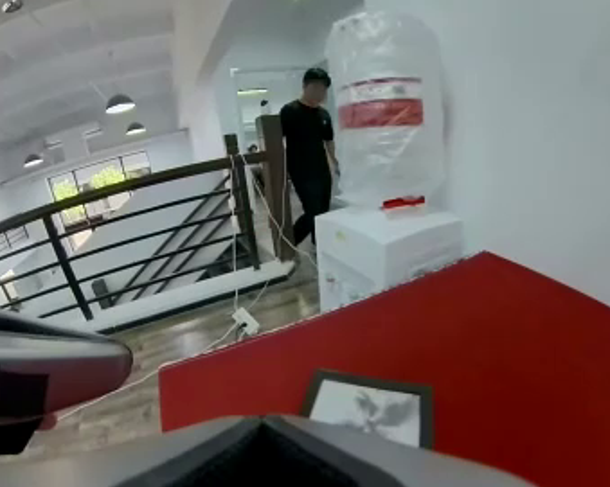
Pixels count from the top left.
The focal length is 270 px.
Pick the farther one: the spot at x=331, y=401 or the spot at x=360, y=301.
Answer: the spot at x=360, y=301
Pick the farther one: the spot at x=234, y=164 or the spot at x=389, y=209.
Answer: the spot at x=234, y=164
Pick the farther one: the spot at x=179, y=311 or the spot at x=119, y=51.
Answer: the spot at x=119, y=51
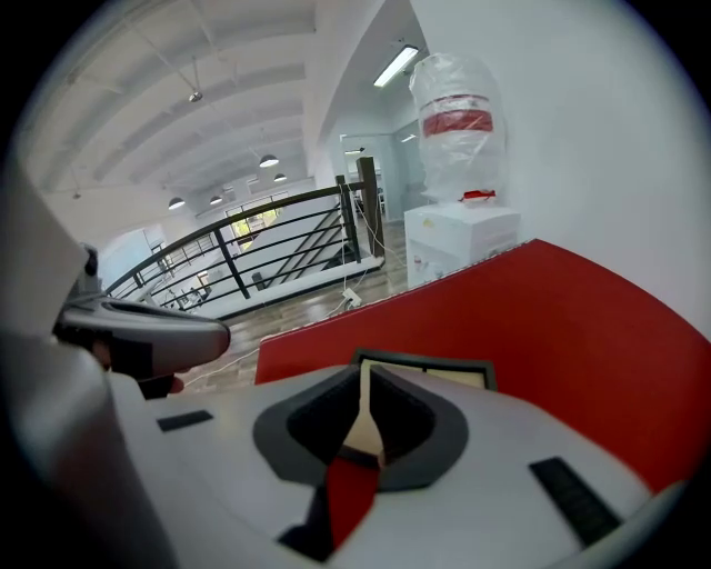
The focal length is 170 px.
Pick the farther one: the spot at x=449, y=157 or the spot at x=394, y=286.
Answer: the spot at x=394, y=286
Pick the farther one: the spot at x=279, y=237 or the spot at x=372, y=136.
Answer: the spot at x=372, y=136
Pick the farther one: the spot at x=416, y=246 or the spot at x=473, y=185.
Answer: the spot at x=416, y=246
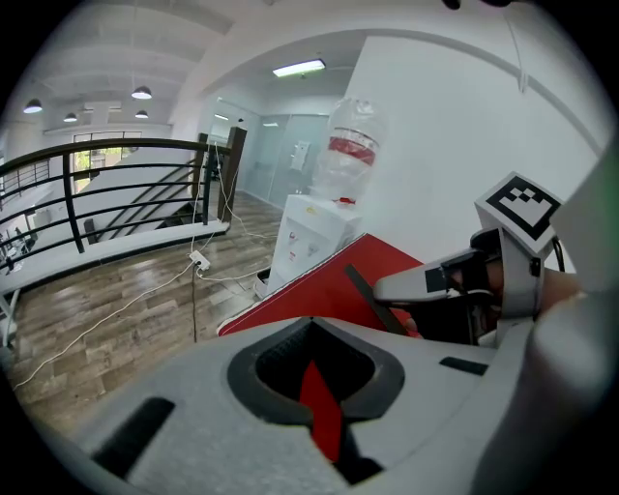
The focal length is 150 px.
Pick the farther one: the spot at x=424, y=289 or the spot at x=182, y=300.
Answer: the spot at x=182, y=300
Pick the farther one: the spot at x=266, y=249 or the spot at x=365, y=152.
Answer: the spot at x=266, y=249
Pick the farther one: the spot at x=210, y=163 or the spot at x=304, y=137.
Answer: the spot at x=304, y=137
